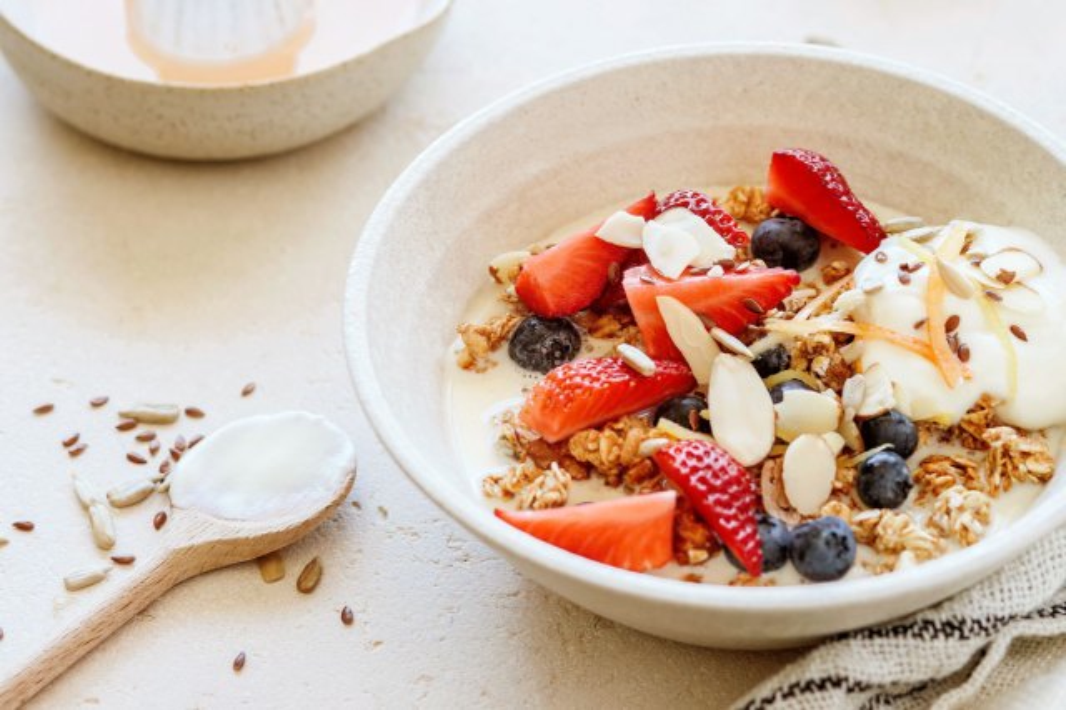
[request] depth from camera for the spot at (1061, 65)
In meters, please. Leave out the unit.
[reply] 0.529
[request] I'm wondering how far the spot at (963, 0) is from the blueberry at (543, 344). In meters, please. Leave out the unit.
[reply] 0.207
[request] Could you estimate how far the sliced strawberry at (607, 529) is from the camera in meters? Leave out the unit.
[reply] 0.371
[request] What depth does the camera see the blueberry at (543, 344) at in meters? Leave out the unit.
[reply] 0.416
